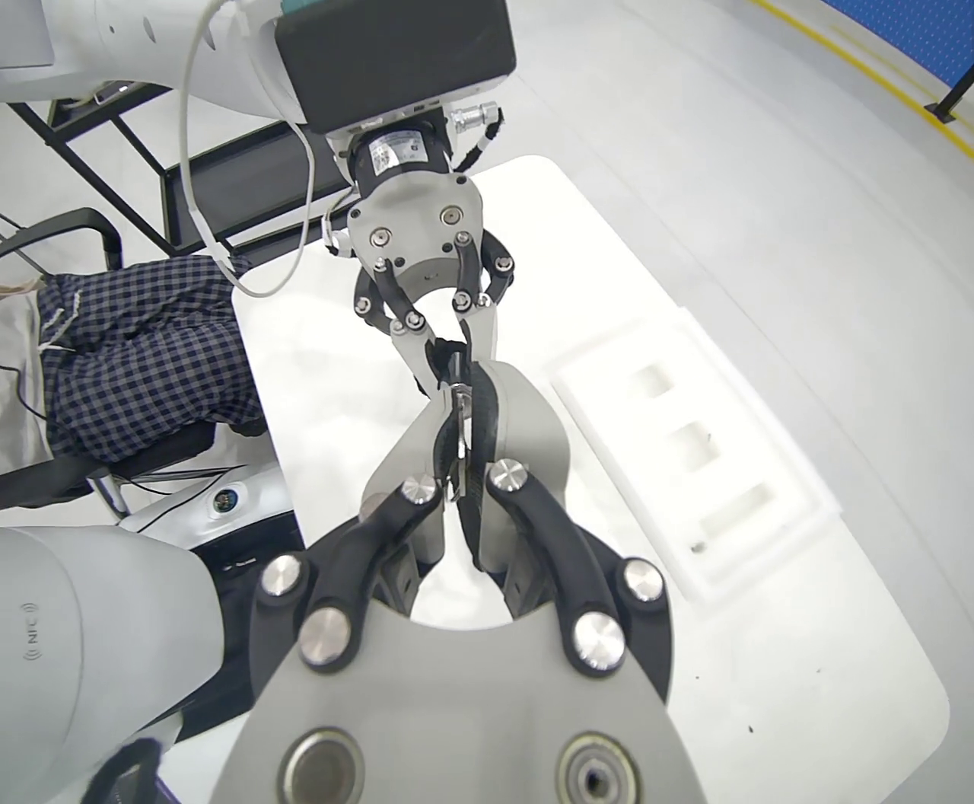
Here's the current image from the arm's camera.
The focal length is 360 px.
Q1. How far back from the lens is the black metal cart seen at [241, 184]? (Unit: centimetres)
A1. 96.5

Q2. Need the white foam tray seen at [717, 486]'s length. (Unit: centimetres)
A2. 34.3

